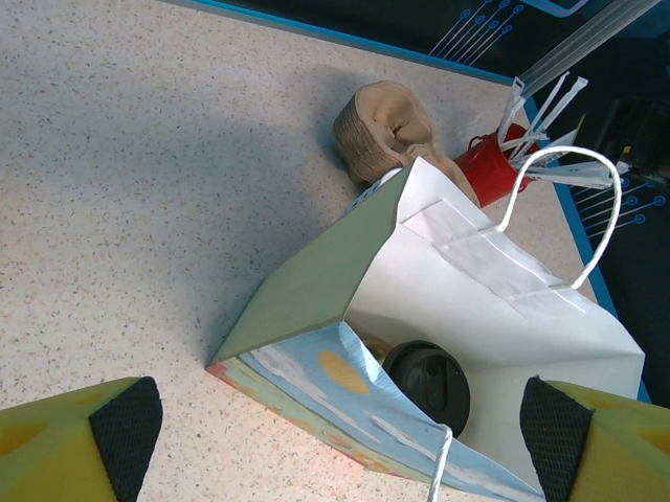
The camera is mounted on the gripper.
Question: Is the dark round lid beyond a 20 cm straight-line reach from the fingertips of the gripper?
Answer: yes

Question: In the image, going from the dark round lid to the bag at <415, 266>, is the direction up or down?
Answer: up

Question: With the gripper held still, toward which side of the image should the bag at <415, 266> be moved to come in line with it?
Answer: left

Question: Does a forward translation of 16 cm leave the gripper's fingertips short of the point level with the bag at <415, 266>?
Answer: yes

